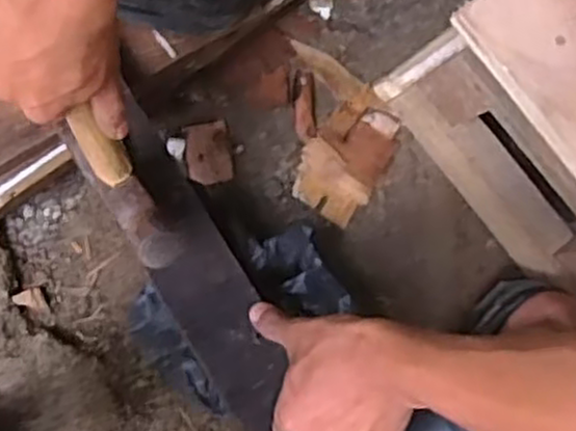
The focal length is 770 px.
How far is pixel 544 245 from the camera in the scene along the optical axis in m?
0.708

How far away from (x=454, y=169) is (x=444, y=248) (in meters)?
0.076

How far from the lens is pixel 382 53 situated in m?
0.748

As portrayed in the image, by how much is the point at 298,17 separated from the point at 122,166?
0.988ft

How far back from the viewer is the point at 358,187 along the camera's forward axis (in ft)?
2.372

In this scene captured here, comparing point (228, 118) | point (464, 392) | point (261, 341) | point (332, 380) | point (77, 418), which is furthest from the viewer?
point (228, 118)

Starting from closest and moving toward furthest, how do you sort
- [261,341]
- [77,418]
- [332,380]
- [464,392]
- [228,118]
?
1. [464,392]
2. [332,380]
3. [261,341]
4. [77,418]
5. [228,118]

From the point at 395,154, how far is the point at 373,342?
0.301 meters

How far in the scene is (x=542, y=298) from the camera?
633 millimetres

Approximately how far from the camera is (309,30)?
73.3cm

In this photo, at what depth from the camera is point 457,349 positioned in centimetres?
41.4

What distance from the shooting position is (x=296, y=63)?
72.4 centimetres

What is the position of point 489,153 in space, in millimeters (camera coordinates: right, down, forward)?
(173, -55, 688)

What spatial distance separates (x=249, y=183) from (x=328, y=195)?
7.4 cm

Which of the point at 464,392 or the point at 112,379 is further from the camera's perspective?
the point at 112,379

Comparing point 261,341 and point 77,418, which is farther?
point 77,418

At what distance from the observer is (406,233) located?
73.4 centimetres

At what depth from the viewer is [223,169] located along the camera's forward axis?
2.367 ft

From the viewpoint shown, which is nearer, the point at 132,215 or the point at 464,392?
the point at 464,392

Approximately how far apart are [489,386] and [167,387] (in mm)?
371

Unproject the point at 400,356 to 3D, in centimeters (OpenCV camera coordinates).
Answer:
(6.2, 7.8, 44.7)

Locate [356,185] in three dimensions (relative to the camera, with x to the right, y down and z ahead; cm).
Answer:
(6.2, -2.9, 72.2)

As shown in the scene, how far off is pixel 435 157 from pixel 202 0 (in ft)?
0.893
